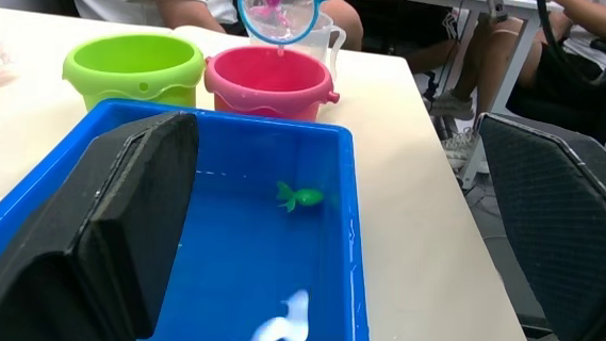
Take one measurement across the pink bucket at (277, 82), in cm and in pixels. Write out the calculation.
Actual size: about 11.4 cm
Edges: (204, 74), (332, 89)
Size in pixels = sqrt((332 - 204)^2 + (89 - 74)^2) = 129 px
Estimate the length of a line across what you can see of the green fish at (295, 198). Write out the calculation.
Actual size: about 3.3 cm
Edges: (278, 195), (318, 204)
Size in pixels = sqrt((318 - 278)^2 + (204 - 195)^2) = 41 px
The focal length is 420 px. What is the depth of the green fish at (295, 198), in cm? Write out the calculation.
Depth = focal length * actual size / size in pixels = 420 * 3.3 / 41 = 33.8 cm
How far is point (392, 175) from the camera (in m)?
0.42
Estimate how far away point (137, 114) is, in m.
0.34
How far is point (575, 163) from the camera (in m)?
0.07
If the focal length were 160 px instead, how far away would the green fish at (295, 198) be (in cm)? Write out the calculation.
Depth = focal length * actual size / size in pixels = 160 * 3.3 / 41 = 12.9 cm
